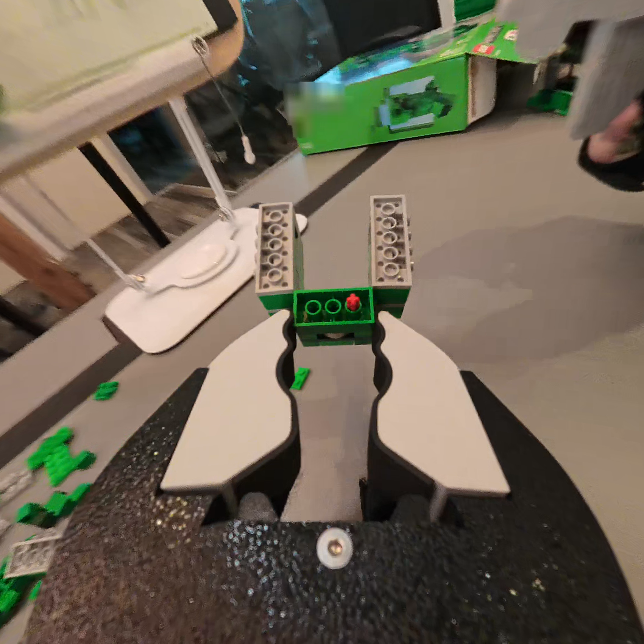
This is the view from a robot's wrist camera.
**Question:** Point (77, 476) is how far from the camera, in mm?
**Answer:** About 216 millimetres.

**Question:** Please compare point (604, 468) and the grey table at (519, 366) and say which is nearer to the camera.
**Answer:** Point (604, 468), I think.

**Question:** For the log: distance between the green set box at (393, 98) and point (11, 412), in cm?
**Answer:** Just about 54.7 centimetres.

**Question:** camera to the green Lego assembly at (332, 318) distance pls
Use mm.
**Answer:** That's 125 millimetres.

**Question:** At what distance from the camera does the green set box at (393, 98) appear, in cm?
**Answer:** I'd estimate 40.1 centimetres.

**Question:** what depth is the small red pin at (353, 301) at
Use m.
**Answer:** Estimated at 0.117 metres.

